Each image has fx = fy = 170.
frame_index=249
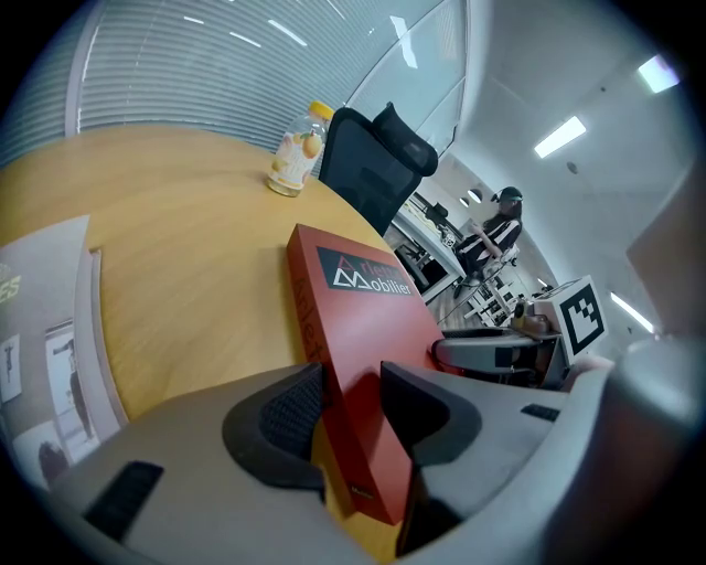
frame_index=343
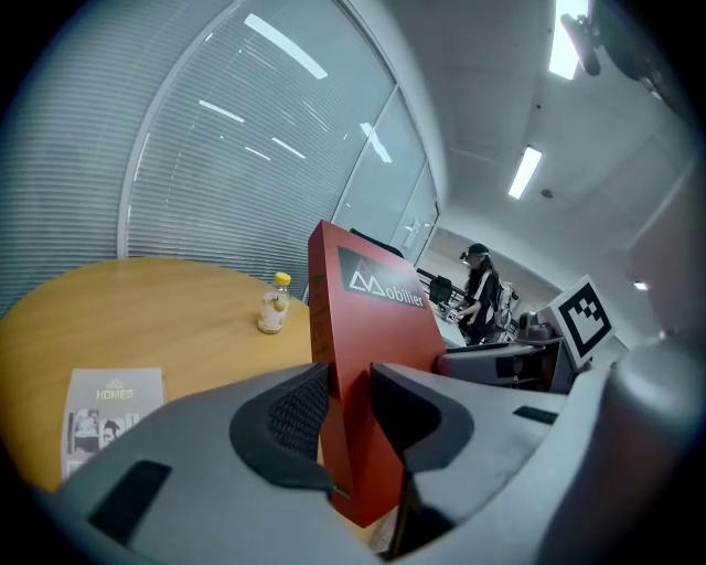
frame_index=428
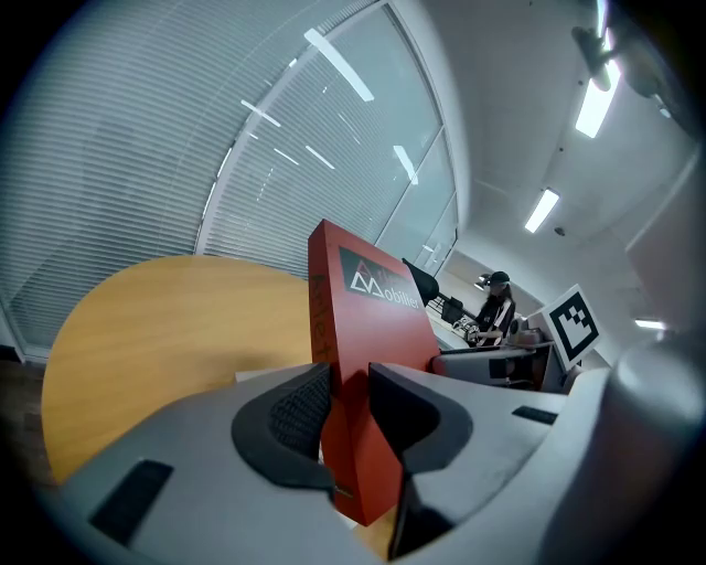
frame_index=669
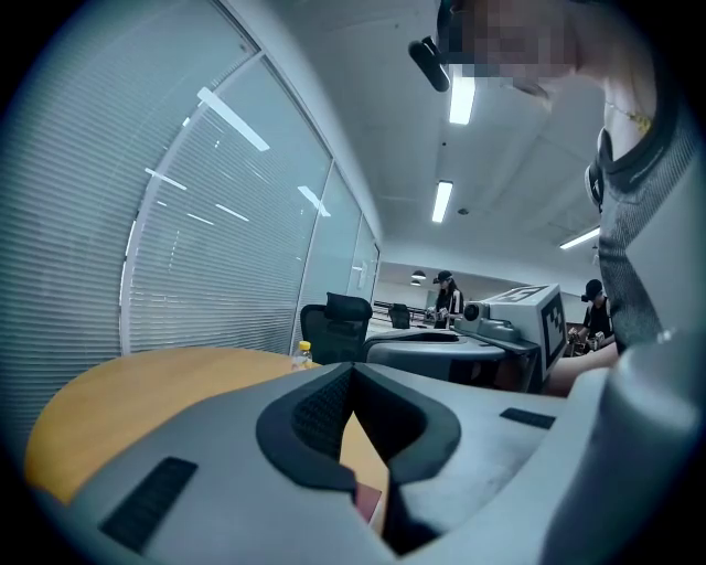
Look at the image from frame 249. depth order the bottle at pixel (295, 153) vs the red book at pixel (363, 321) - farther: The bottle
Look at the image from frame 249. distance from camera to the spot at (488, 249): 1216mm
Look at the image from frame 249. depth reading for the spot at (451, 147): 2569mm
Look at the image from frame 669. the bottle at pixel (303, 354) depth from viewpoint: 550mm
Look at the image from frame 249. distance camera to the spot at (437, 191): 3408mm
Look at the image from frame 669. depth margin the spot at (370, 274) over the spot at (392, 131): 1679mm
